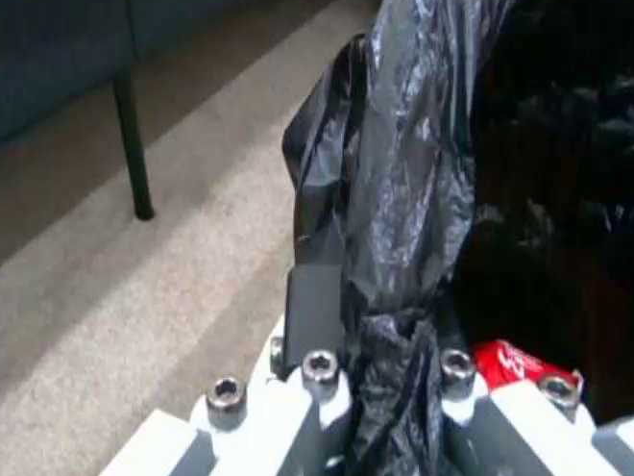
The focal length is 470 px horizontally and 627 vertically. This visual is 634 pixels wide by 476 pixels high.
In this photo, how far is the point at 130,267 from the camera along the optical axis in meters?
0.623

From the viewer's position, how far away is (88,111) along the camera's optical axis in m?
0.839

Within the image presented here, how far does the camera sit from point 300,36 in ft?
3.652

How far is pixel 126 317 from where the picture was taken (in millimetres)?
572

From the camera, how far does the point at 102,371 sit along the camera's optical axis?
1.713 ft

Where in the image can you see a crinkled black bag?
(421, 162)

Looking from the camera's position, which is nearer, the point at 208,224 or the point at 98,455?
the point at 98,455

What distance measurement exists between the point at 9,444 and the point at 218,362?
0.719 ft

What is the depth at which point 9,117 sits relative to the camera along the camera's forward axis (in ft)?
1.473

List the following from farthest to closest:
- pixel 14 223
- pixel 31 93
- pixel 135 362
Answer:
pixel 14 223
pixel 135 362
pixel 31 93

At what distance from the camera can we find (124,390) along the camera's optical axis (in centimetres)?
51.2

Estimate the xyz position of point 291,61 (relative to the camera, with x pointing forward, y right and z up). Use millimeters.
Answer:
(1033, -57, 291)

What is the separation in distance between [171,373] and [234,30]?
2.435 feet

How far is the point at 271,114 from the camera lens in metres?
0.892

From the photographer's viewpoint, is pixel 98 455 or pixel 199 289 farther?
pixel 199 289

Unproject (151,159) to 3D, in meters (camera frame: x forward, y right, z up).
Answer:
(0.770, -0.274, 0.097)

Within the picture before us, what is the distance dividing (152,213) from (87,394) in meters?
0.238

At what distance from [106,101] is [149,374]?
0.496 meters
